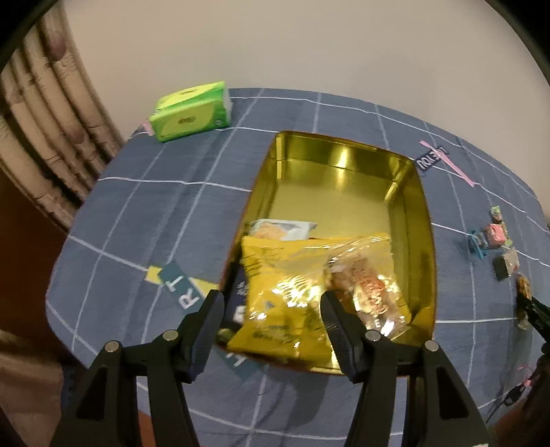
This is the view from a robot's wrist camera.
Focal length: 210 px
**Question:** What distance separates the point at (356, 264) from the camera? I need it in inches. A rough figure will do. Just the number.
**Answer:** 6

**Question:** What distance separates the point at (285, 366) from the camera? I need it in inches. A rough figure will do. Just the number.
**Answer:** 5

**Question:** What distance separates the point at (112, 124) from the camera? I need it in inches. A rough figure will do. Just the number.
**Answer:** 21

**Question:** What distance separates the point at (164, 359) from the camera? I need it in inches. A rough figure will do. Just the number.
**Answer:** 2

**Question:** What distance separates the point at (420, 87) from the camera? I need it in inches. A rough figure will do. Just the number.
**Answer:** 11

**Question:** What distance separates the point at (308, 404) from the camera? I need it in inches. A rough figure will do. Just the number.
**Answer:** 6

